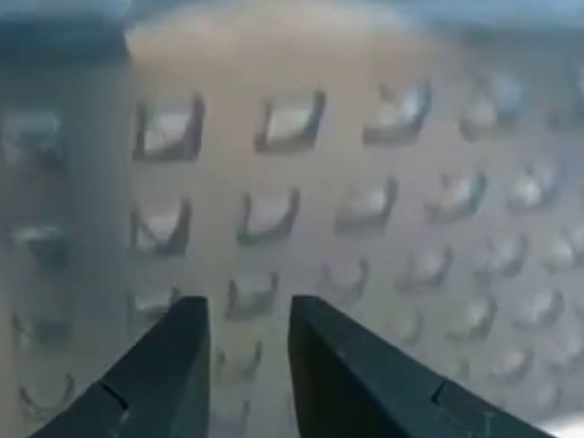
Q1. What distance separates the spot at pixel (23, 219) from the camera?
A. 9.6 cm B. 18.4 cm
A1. A

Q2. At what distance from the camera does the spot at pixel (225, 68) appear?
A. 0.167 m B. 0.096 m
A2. B

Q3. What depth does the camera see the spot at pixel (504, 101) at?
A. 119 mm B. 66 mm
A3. A

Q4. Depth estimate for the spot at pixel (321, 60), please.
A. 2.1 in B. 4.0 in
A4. B

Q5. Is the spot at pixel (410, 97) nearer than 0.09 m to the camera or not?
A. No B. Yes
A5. A

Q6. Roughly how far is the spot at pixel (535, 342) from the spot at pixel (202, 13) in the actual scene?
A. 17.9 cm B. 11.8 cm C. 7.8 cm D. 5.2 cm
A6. B

